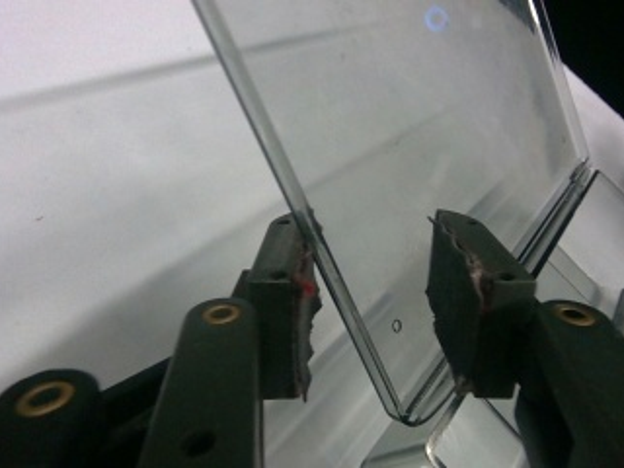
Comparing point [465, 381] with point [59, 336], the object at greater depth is point [59, 336].
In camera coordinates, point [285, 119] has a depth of 11.9 cm.
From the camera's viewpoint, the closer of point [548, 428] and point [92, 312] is point [548, 428].
